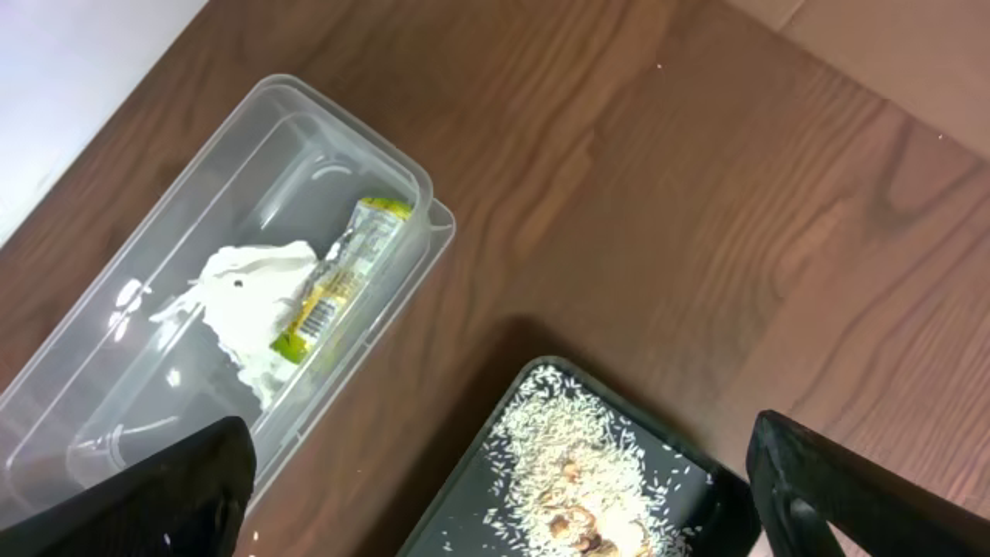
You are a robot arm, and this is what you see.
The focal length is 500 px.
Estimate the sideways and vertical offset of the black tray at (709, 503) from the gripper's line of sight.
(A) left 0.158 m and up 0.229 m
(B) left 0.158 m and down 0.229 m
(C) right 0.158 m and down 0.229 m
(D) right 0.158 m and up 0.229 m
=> (C) right 0.158 m and down 0.229 m
